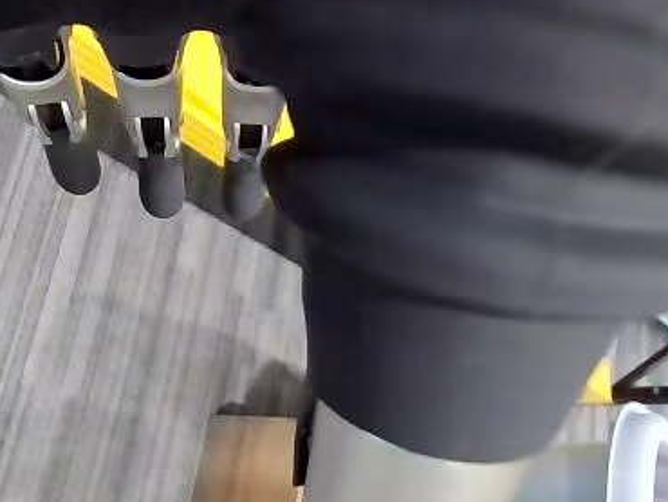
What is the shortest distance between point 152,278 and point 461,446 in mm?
666

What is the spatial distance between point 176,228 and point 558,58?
724 mm

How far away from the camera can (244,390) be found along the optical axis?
30.44 inches

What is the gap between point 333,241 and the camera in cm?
6.9

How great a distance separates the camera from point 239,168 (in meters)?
0.175

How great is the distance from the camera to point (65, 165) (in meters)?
0.171

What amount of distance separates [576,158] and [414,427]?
0.042 meters

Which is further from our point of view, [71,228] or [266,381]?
[266,381]

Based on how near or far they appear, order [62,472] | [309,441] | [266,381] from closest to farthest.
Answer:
[309,441] → [62,472] → [266,381]

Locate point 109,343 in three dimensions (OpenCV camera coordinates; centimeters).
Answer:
(-27.5, 11.3, 63.3)

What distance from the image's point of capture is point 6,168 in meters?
0.581

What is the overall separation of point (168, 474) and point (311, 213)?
68.8 cm

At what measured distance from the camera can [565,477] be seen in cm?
45.9

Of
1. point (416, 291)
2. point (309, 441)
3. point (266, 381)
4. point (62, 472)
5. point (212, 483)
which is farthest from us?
point (266, 381)

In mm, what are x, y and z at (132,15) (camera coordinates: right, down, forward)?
(-31, -36, 84)

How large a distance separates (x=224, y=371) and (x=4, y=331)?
0.298 meters

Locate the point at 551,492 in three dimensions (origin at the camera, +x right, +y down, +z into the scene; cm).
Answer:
(17.7, 19.9, 46.3)

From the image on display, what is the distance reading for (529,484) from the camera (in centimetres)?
47.9

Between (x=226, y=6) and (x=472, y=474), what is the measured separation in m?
0.072

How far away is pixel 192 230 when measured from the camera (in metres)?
0.755

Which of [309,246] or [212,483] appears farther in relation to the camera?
[212,483]

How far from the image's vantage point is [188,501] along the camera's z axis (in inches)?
26.40

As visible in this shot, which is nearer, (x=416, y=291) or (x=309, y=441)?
(x=416, y=291)
